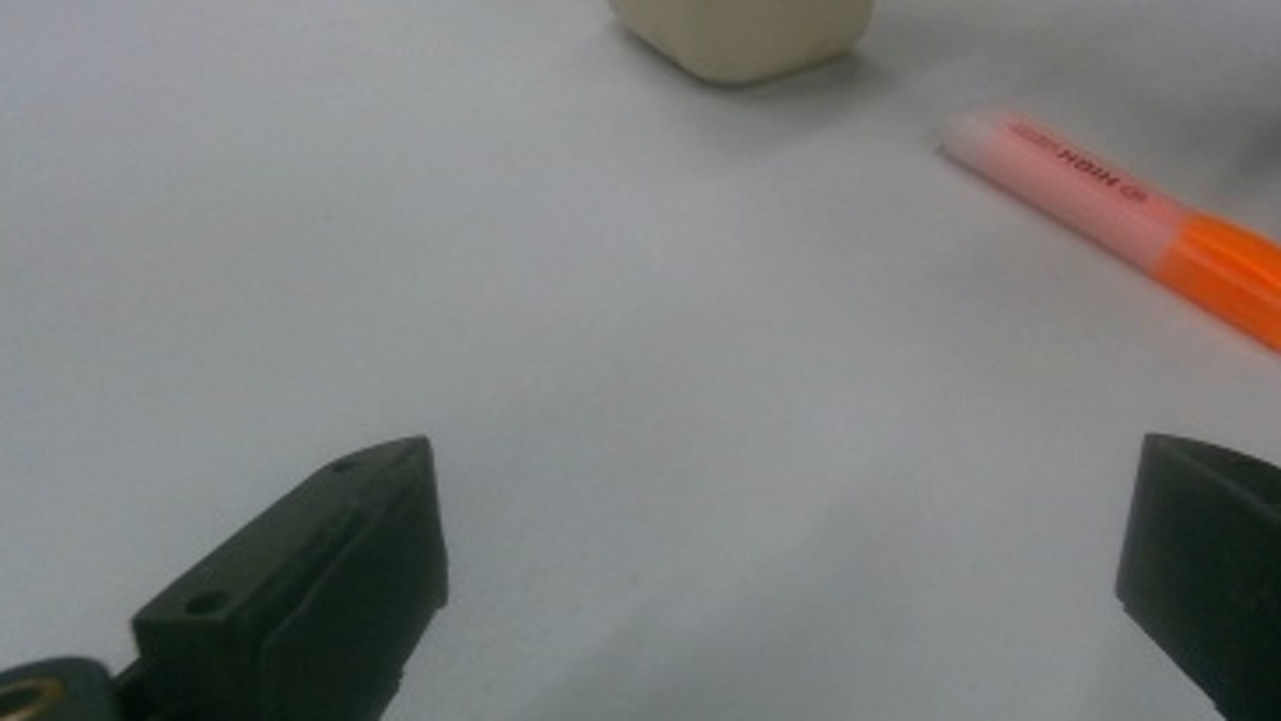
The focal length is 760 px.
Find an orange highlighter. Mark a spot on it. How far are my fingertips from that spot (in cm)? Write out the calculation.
Where the fingertips would meet: at (772, 470), depth ≈ 11.4 cm
Orange highlighter: at (1209, 257), depth ≈ 20.3 cm
Ahead = object depth - fingertip depth = 20.3 - 11.4 = 8.9 cm
Right of the fingertips ≈ 12.5 cm
Down from the fingertips ≈ -5.2 cm
Total distance = √(ahead² + right² + down²) = √(8.9² + 12.5² + (-5.2)²) = 16.2 cm
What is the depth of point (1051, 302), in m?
0.207
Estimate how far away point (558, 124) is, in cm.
24.7
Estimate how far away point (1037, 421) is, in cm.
17.9
